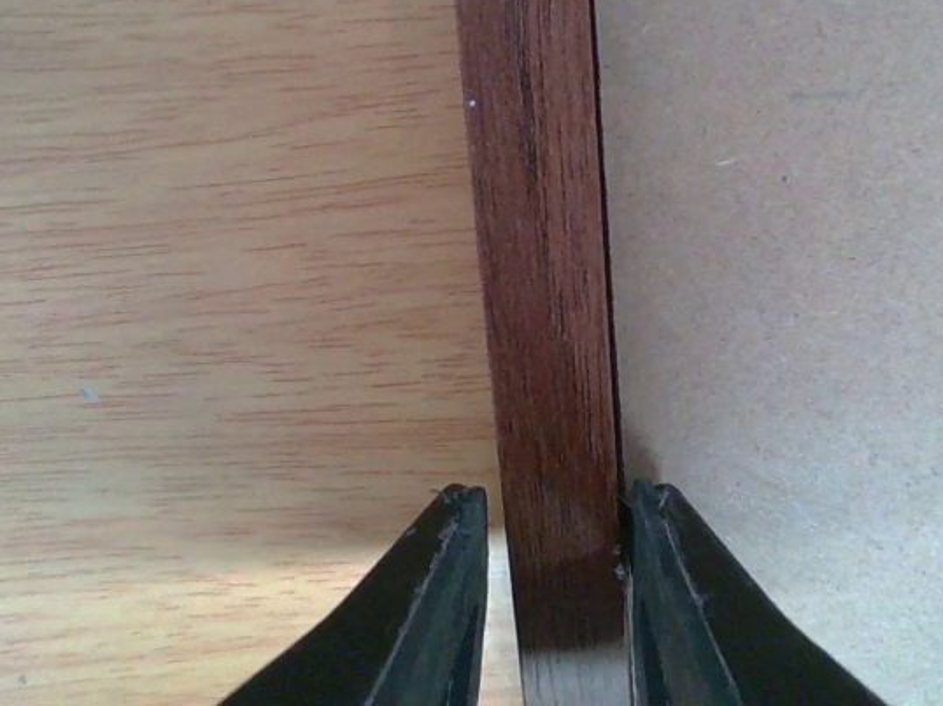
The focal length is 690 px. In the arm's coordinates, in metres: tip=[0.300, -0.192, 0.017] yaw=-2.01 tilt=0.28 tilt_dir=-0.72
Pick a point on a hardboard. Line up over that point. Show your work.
Hardboard: pixel (863, 67)
Going straight down, the gripper lands at: (559, 523)
Error right in the image: about 0.040 m
Error up in the image: about 0.062 m
Image right, in the arm's axes = (cos(yaw), sin(yaw)) = (cos(-2.01), sin(-2.01)) = (-0.425, -0.905)
Image up, in the arm's axes = (-sin(yaw), cos(yaw)) = (0.905, -0.425)
Move = error right * image right + error up * image up = 0.040 * (-0.425, -0.905) + 0.062 * (0.905, -0.425) = (0.039, -0.063) m
New position = tip + move = (0.300, -0.192) + (0.039, -0.063) = (0.339, -0.255) m
Distance to move = sqrt(0.039^2 + (-0.063)^2) = 0.074 m
Already lined up (within 0.02 m)? 0.074 >= 0.02, so no
